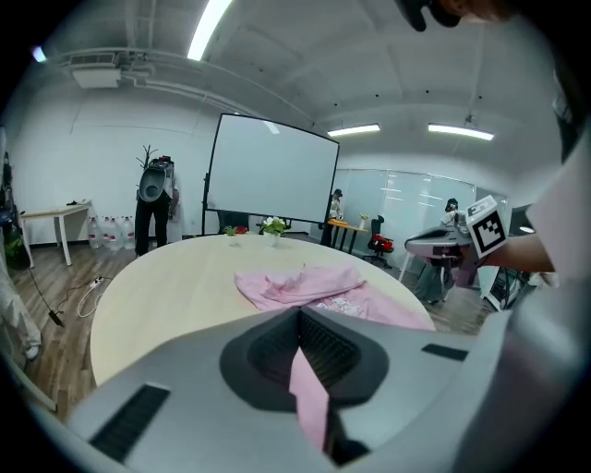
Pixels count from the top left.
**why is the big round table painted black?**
The round table isn't black, it has a pale, light wood-coloured top.

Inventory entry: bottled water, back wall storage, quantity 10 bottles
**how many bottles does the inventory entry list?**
The entry lists 10 bottles.

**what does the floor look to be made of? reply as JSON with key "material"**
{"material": "wood or wood-look planks"}

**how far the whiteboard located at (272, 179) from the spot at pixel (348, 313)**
1.21 m

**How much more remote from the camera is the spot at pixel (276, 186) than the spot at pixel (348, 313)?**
0.95 m

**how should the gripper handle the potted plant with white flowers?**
Hold the pot gently, avoid the flowers

